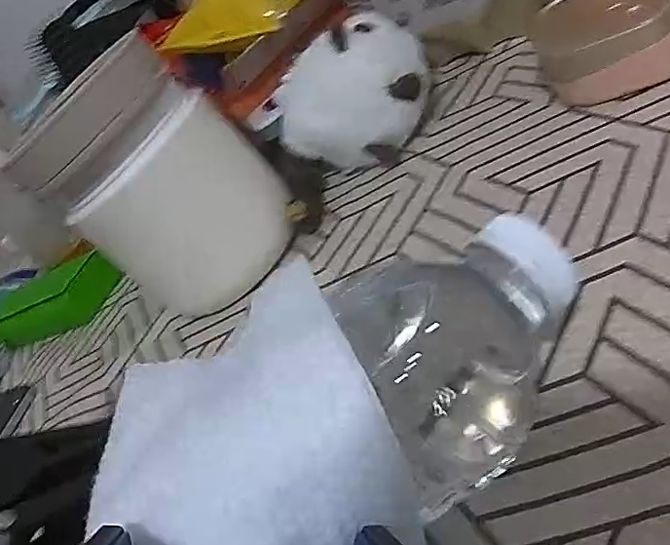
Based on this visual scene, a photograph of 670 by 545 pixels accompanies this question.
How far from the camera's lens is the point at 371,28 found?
36.9cm

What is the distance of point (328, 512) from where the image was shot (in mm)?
131

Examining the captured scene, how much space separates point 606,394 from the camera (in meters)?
0.196

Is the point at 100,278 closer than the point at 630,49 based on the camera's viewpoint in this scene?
No

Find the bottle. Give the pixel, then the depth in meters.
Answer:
(459, 365), 0.171 meters

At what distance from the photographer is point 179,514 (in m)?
0.132

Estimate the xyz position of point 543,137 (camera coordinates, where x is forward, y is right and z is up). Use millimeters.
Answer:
(318, 95, 62)

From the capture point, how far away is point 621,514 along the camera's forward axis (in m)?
0.165

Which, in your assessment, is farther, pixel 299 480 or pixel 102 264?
pixel 102 264

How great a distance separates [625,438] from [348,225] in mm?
209

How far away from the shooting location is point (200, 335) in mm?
379

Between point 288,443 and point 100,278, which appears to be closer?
point 288,443

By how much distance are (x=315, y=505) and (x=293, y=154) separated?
11.50 inches

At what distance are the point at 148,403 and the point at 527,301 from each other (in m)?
0.097

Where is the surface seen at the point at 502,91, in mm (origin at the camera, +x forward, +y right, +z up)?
(376, 90, 98)

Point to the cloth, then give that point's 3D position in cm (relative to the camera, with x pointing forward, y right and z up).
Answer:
(254,462), at (13.5, -1.5, -3.6)

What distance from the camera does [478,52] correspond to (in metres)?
0.426

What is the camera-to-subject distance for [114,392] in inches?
15.46

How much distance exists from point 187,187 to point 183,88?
0.054 meters
